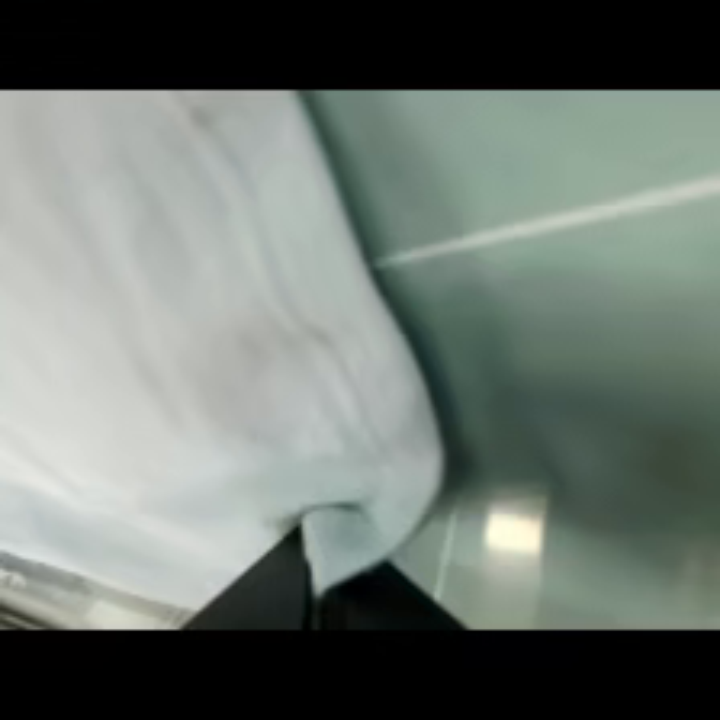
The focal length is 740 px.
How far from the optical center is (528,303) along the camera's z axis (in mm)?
122

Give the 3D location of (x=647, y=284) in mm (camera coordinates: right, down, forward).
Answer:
(49, -17, 109)

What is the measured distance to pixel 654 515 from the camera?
0.461 feet

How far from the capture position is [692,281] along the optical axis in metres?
0.105

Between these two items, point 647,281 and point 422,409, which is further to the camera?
point 422,409

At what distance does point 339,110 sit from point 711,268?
0.059m

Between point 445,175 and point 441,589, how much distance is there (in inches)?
4.92

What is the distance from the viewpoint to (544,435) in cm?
14.1

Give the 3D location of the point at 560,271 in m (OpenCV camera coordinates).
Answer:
(0.039, -0.020, 0.115)

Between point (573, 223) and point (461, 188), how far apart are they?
18mm

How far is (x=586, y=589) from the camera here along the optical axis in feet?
0.550

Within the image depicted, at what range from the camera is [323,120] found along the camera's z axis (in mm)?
118

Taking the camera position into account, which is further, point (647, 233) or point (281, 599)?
point (281, 599)

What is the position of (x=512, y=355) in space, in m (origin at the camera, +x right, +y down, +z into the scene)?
(0.036, -0.008, 0.131)

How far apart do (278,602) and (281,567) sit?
0.018m

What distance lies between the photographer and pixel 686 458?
0.127 metres

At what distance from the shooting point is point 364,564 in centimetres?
16.2

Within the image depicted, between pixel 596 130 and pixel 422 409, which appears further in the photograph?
pixel 422 409

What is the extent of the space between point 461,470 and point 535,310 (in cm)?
5.0

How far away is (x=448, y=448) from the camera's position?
0.518ft

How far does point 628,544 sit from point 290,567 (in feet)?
0.229
